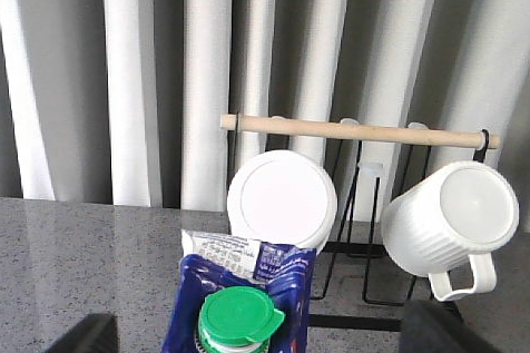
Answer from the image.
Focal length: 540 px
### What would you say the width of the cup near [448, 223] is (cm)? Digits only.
11.0

